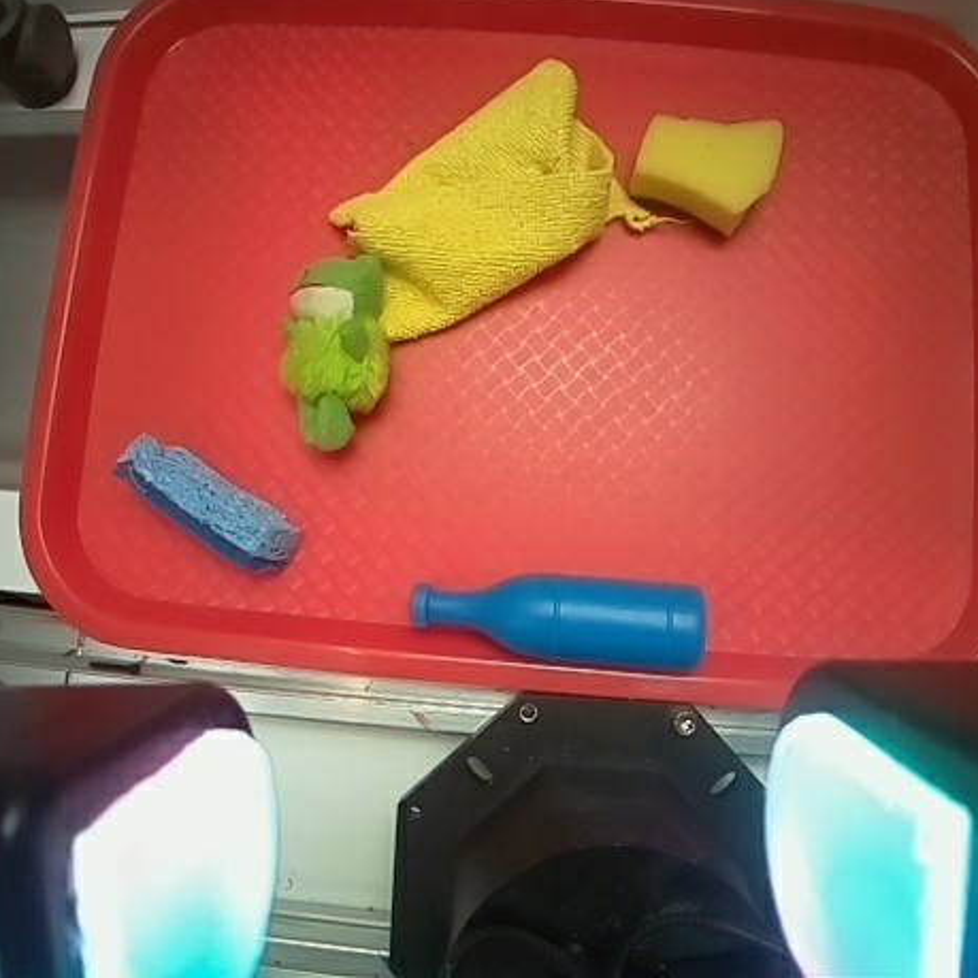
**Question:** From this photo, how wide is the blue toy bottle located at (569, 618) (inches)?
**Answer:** approx. 1.2 in

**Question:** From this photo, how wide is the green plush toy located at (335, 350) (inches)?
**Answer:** approx. 1.6 in

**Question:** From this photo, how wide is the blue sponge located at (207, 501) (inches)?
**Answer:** approx. 1.0 in

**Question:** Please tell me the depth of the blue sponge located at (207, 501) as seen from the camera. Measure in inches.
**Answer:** approx. 11.0 in

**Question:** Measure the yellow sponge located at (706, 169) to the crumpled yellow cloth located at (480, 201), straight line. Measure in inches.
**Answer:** approx. 3.7 in

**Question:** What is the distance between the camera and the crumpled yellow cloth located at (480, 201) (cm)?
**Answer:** approx. 28.7 cm

